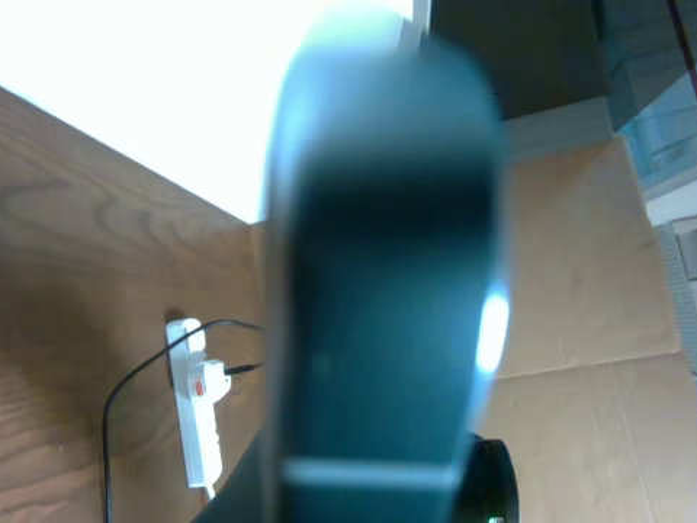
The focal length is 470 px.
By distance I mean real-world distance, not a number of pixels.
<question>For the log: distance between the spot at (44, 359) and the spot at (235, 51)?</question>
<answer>I'd say 31.4 centimetres.</answer>
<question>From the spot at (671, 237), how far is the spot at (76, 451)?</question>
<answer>Around 365.8 centimetres, point to point.</answer>
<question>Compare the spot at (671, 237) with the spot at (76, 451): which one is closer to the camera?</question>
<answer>Looks like the spot at (76, 451).</answer>
